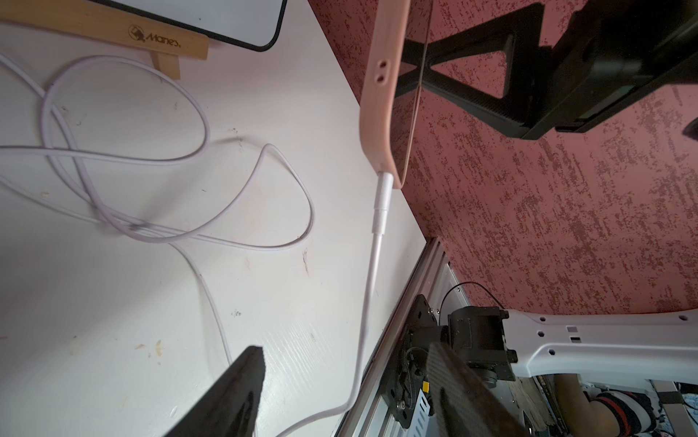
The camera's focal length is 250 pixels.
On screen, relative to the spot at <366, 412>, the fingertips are higher.
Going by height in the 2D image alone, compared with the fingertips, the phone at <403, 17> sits higher.
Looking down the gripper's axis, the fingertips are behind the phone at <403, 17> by 3.5 centimetres.
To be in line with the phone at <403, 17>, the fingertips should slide 1.8 centimetres to the right.
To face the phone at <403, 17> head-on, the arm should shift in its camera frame up.
